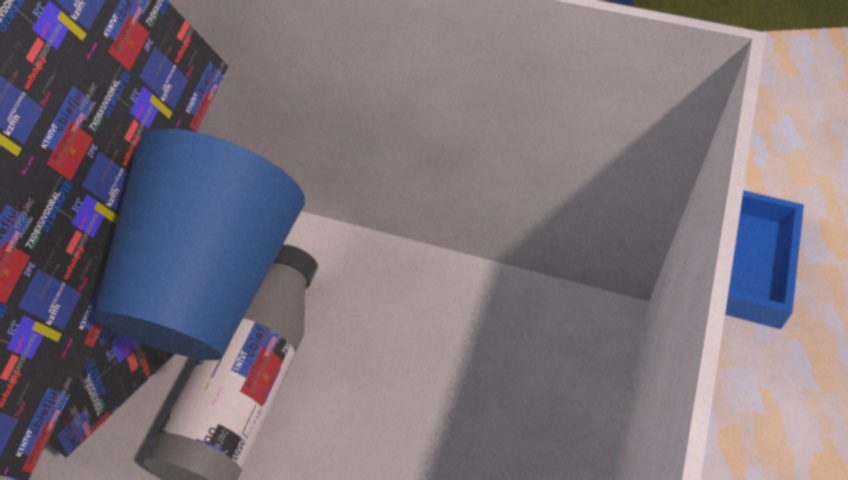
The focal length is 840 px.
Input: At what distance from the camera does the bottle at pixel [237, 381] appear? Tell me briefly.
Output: It's roughly 451 millimetres from the lens.
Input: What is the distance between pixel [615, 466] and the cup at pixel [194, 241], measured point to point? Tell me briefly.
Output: roughly 269 millimetres
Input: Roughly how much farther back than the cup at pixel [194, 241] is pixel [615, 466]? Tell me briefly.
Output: About 136 millimetres further away.
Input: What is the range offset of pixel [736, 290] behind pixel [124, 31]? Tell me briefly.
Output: My estimate is 165 millimetres.
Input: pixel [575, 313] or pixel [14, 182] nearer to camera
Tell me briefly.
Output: That's pixel [14, 182].
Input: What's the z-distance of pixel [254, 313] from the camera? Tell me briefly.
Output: Depth: 472 millimetres.
